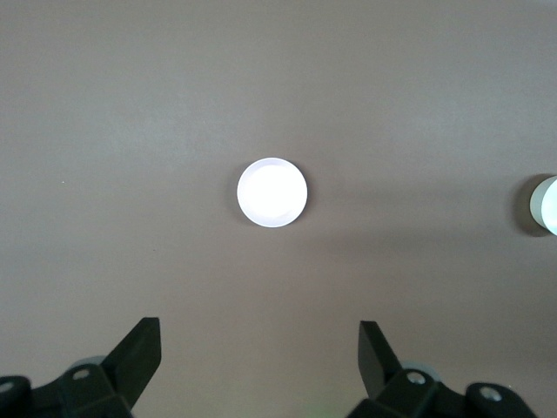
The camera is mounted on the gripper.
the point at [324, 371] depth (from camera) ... 66.7 cm
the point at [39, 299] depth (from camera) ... 65.0 cm
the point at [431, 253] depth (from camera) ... 63.1 cm
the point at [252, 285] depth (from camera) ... 64.4 cm
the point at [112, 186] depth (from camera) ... 61.8 cm
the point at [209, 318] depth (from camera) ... 65.4 cm
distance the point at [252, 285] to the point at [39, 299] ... 41.7 cm
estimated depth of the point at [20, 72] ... 58.9 cm
